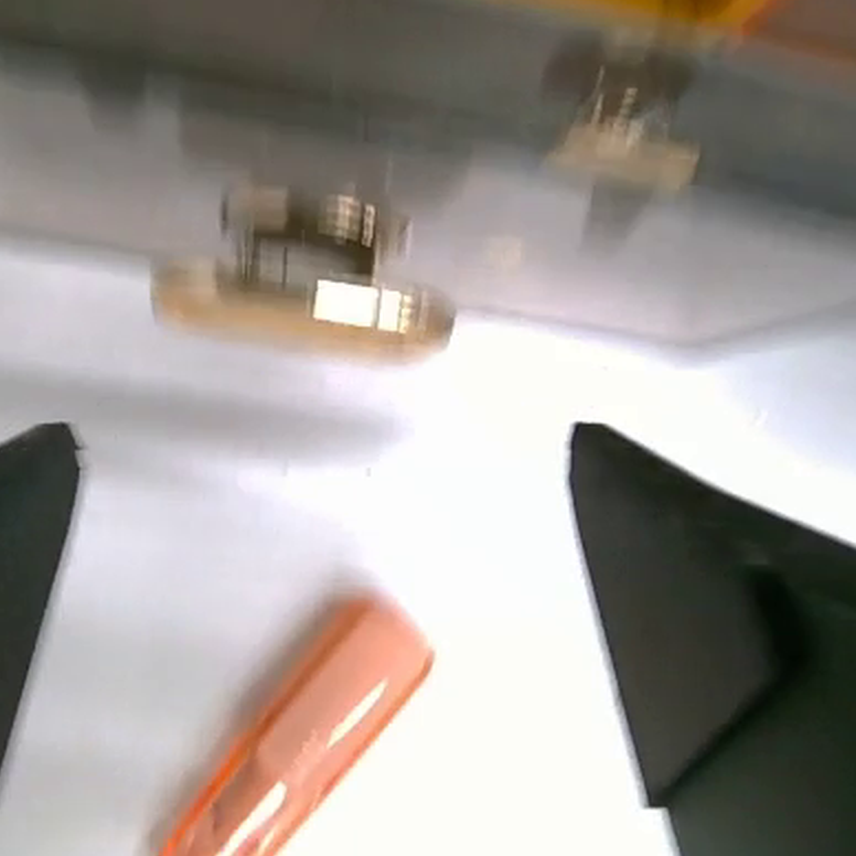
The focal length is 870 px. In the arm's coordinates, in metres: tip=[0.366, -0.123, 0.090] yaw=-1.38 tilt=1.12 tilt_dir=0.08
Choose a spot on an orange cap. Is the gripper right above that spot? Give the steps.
Orange cap: at (301, 755)
Spot straight below the gripper: (265, 476)
Offset right in the picture: about 0.008 m
Offset up in the picture: about -0.068 m
Picture right, in the arm's axes = (cos(yaw), sin(yaw)) = (cos(-1.38), sin(-1.38)) = (0.190, -0.982)
Picture up, in the arm's axes = (-sin(yaw), cos(yaw)) = (0.982, 0.190)
Move = offset right * picture right + offset up * picture up = 0.008 * (0.190, -0.982) + (-0.068) * (0.982, 0.190) = (-0.065, -0.021) m
Target = tip + move = (0.366, -0.123) + (-0.065, -0.021) = (0.301, -0.144) m
Distance to move = sqrt((-0.065)^2 + (-0.021)^2) = 0.068 m
Lined up (within 0.02 m)? 0.068 >= 0.02, so no
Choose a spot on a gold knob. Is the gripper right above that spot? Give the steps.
Gold knob: at (301, 298)
Spot straight below the gripper: (265, 476)
Offset right in the picture: about -0.009 m (measured in the arm's xy plane; from this camera angle, the point appears right of the landing spot)
Offset up in the picture: about 0.012 m
Picture right, in the arm's axes = (cos(yaw), sin(yaw)) = (cos(-1.38), sin(-1.38)) = (0.190, -0.982)
Picture up, in the arm's axes = (-sin(yaw), cos(yaw)) = (0.982, 0.190)
Move = offset right * picture right + offset up * picture up = -0.009 * (0.190, -0.982) + 0.012 * (0.982, 0.190) = (0.010, 0.011) m
Target = tip + move = (0.366, -0.123) + (0.010, 0.011) = (0.376, -0.112) m
Distance to move = sqrt(0.010^2 + 0.011^2) = 0.015 m
Lined up (within 0.02 m)? 0.015 < 0.02, so yes
